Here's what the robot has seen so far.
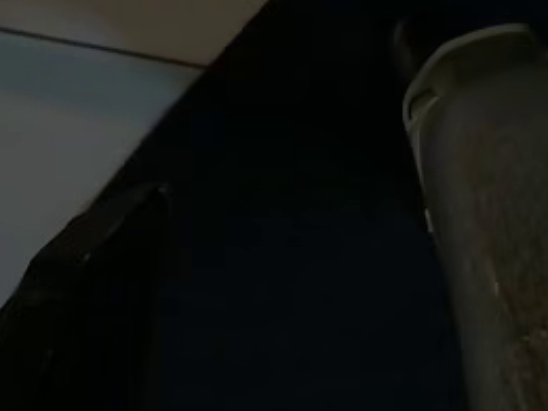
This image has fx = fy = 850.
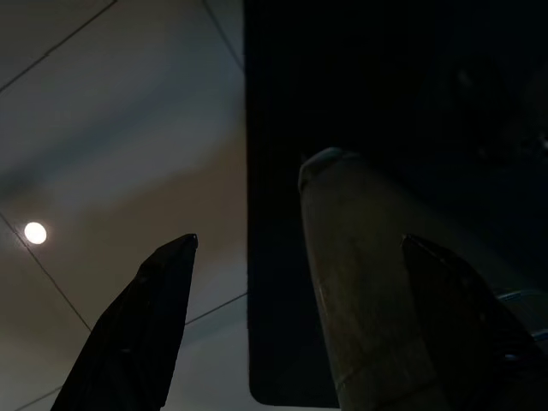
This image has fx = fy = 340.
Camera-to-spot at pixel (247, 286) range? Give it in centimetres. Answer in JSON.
{"result_cm": 62.5}

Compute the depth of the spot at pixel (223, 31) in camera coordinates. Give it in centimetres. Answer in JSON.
{"result_cm": 52.7}

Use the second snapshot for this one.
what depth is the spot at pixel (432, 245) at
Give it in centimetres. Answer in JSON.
{"result_cm": 9.9}

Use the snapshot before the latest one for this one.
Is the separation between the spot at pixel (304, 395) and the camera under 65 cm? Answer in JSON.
{"result": true}

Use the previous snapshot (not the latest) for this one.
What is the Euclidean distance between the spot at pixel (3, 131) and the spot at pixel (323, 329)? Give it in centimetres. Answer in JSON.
{"result_cm": 18.1}

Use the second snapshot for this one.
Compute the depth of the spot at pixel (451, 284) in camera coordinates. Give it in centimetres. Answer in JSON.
{"result_cm": 8.3}

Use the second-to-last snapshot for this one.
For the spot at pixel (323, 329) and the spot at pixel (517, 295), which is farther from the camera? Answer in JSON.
{"result": "spot at pixel (323, 329)"}

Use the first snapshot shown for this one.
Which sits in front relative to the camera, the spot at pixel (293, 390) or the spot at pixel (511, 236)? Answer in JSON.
{"result": "spot at pixel (511, 236)"}

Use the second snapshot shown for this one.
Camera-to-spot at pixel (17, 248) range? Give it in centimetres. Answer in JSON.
{"result_cm": 67.0}

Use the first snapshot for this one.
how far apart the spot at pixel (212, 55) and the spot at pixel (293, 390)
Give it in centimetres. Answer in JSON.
{"result_cm": 16.7}

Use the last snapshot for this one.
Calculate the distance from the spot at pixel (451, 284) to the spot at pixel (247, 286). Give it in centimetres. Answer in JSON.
{"result_cm": 56.3}

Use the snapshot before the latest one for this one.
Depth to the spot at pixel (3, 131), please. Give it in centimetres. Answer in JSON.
{"result_cm": 42.0}

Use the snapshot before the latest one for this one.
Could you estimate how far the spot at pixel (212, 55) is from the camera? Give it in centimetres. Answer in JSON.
{"result_cm": 40.4}

